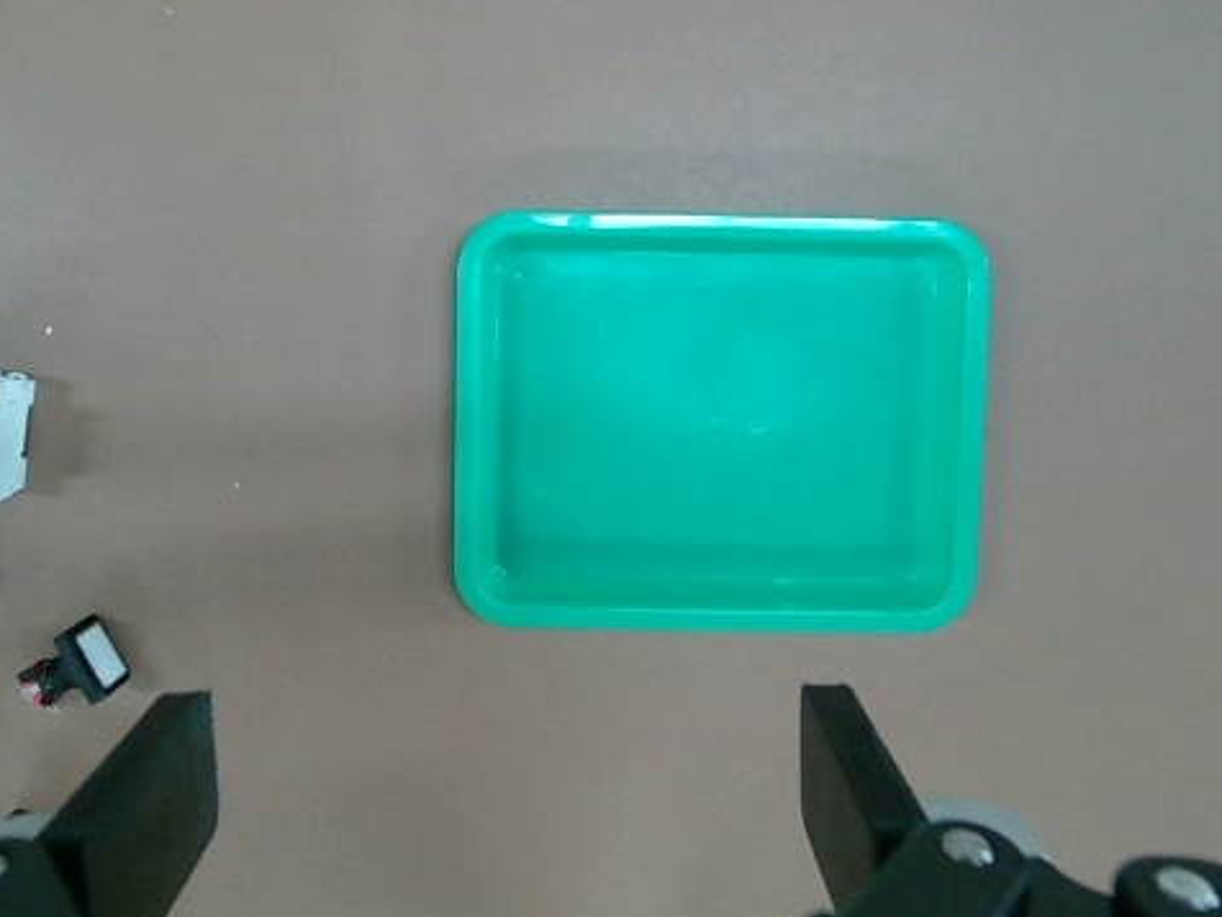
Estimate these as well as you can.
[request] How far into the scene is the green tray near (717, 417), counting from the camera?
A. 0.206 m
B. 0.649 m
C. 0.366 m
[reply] B. 0.649 m
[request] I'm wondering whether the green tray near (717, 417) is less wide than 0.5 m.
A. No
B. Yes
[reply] B. Yes
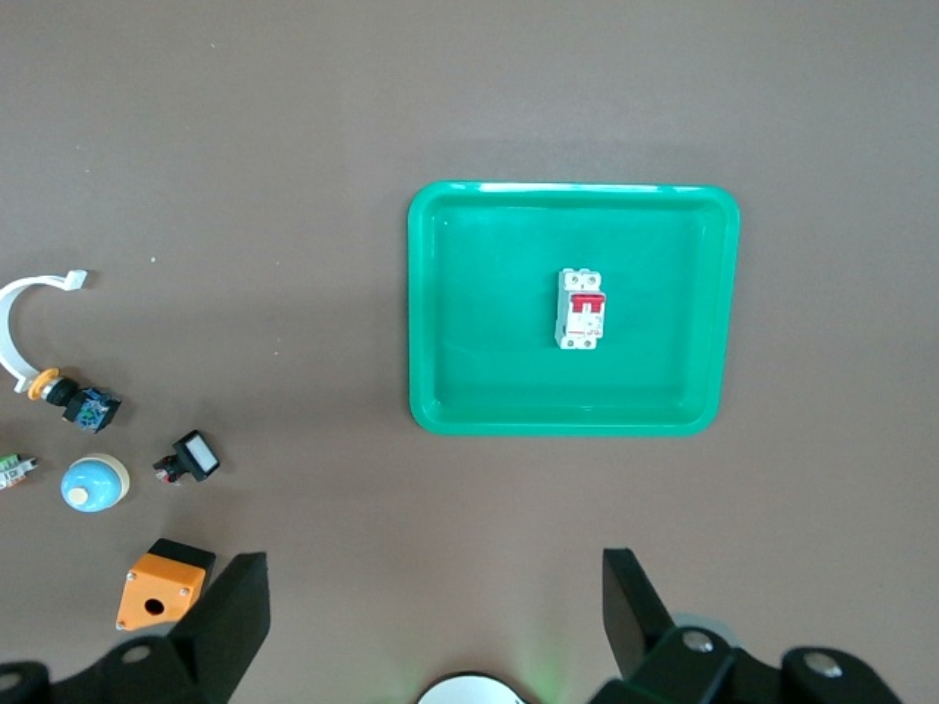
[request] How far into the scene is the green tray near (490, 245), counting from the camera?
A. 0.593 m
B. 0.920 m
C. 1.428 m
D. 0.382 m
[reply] A. 0.593 m
